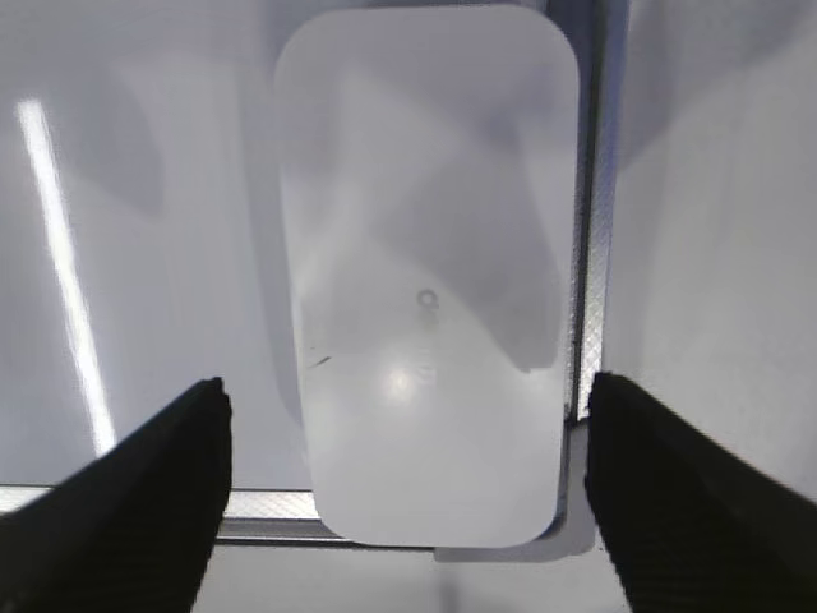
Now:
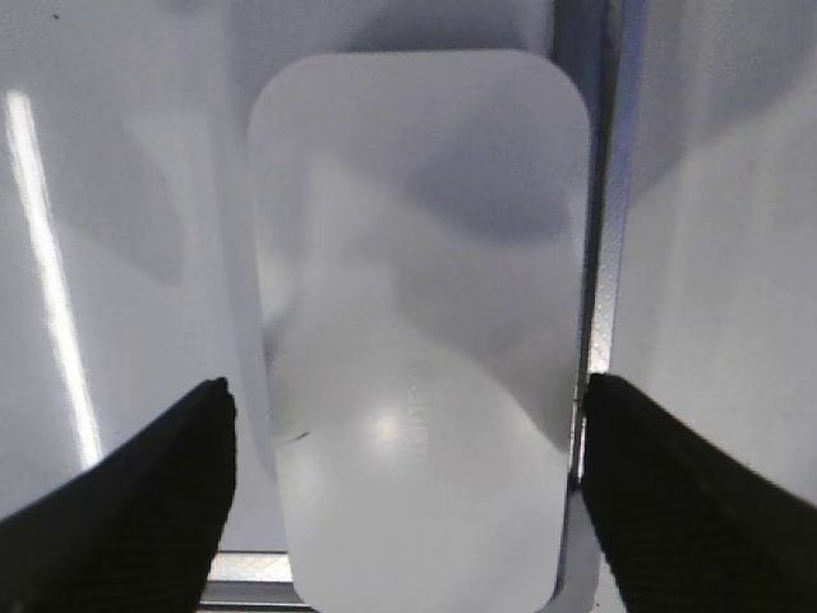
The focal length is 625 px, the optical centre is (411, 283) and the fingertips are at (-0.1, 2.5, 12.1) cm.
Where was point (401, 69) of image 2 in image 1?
[413, 21]
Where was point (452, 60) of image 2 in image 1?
[457, 13]
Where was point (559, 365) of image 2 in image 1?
[552, 316]
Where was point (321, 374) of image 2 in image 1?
[339, 302]
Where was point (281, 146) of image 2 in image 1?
[305, 92]
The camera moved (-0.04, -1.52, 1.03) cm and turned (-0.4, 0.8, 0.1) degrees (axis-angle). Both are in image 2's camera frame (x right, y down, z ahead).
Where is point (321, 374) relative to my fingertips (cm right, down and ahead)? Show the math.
In image 1: (339, 302)
Lens distortion: small
Without the rotation = (339, 302) rotated by (0.4, -0.8, -0.1) degrees = (330, 298)
Shift in y = 298 − 374 = -76 px
Pixels from centre = 298 − 283 = 15 px
Depth = (focal length × move down − pixels from centre × move ahead) / shift = (625 × (-1.52) − 15 × 1.03) / (-76) = (-950 − 15.45) / (-76) = -965.45 / (-76) = 12.7 cm
Right of the camera = (x − centre x) × depth / focal length = (321 − 411) × 12.7 / 625 = -1.8 cm
Down from the camera = (y − centre y) × depth / focal length = (374 − 283) × 12.7 / 625 = 1.8 cm
From the fingertips = (right, down, depth) − fingertips = (-1.8, 1.8, 12.7) − (-0.1, 2.5, 12.1) = (-1.7, -0.7, 0.6) cm
Between the fingers? maybe
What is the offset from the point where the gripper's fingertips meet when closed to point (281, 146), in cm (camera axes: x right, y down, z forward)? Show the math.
In image 1: (305, 92)
Lens distortion: small
Without the rotation = (305, 92) rotated by (0.4, -0.8, -0.1) degrees = (295, 87)
Shift in y = 87 − 146 = -59 px
Pixels from centre = 87 − 283 = -196 px
Depth = (focal length × move down − pixels from centre × move ahead) / shift = (625 × (-1.52) − (-196) × 1.03) / (-59) = (-950 − (-201.88)) / (-59) = -748.12 / (-59) = 12.7 cm
Right of the camera = (x − centre x) × depth / focal length = (281 − 411) × 12.7 / 625 = -2.6 cm
Down from the camera = (y − centre y) × depth / focal length = (146 − 283) × 12.7 / 625 = -2.8 cm
From the fingertips = (right, down, depth) − fingertips = (-2.6, -2.8, 12.7) − (-0.1, 2.5, 12.1) = (-2.5, -5.3, 0.6) cm
Between the fingers? no
